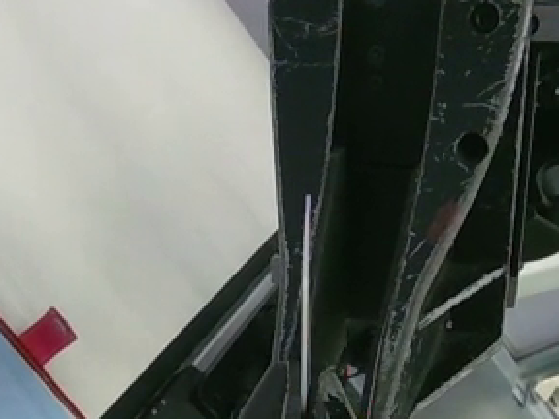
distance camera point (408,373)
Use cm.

18.1 cm

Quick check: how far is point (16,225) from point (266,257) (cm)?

21.6 cm

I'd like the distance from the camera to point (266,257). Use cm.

61.0 cm

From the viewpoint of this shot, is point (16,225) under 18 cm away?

no

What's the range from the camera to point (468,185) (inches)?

7.3 in

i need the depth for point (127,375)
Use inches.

18.0 in

